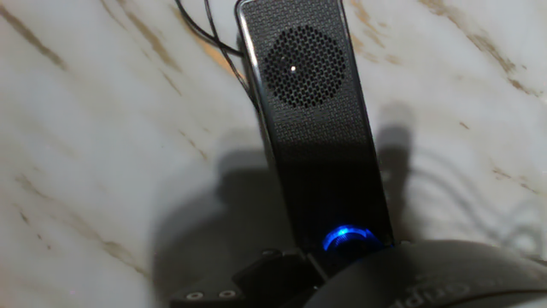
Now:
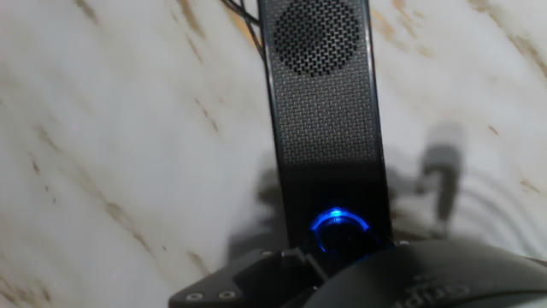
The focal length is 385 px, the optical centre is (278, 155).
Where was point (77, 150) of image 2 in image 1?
[65, 195]
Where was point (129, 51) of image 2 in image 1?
[104, 91]
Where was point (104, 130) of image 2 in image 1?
[90, 172]
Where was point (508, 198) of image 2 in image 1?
[481, 184]
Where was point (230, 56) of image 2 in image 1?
[207, 84]
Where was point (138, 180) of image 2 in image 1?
[133, 216]
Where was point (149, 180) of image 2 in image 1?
[144, 215]
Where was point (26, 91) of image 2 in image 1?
[2, 143]
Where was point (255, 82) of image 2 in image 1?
[236, 107]
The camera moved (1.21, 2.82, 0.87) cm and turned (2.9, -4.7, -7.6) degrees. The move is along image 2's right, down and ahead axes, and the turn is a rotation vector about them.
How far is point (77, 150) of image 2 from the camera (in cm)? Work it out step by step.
In image 1: (65, 195)
Lens distortion: small
With the camera's turn undone = (65, 195) rotated by (-2.9, 4.7, 7.6) degrees = (99, 187)
Shift in y = 187 − 150 = 37 px
Pixels from centre = 187 − 155 = 32 px
Depth = (focal length × move down − pixels from centre × move ahead) ÷ shift = (385 × 2.82 − 32 × 0.87) ÷ 37 = (1085.7 − 27.84) ÷ 37 = 1057.86 ÷ 37 = 28.6 cm
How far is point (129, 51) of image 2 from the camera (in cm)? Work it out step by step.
In image 1: (104, 91)
Lens distortion: small
With the camera's turn undone = (104, 91) rotated by (-2.9, 4.7, 7.6) degrees = (150, 93)
Shift in y = 93 − 51 = 42 px
Pixels from centre = 93 − 155 = -62 px
Depth = (focal length × move down − pixels from centre × move ahead) ÷ shift = (385 × 2.82 − (-62) × 0.87) ÷ 42 = (1085.7 − (-53.94)) ÷ 42 = 1139.64 ÷ 42 = 27.1 cm
